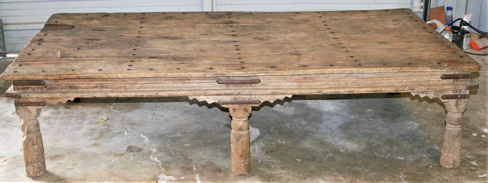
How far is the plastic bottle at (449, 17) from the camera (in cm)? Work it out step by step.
Opposite edges: (449, 6), (450, 26)
Physical span ≈ 29.5 cm
Span in pixels = sqrt((450 - 449)^2 + (26 - 6)^2) = 20 px
Focal length ≈ 420 px
Depth = focal length * physical span / span in pixels = 420 * 29.5 / 20 = 619.5 cm
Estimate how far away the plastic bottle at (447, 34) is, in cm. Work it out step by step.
Opposite edges: (441, 32), (452, 40)
Physical span ≈ 18.9 cm
Span in pixels = sqrt((452 - 441)^2 + (40 - 32)^2) = 14 px
Depth = focal length * physical span / span in pixels = 420 * 18.9 / 14 = 567.0 cm
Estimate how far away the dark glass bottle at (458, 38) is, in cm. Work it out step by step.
Opposite edges: (458, 26), (458, 47)
Physical span ≈ 29.0 cm
Span in pixels = 47 - 26 = 21 px
Depth = focal length * physical span / span in pixels = 420 * 29.0 / 21 = 580.0 cm
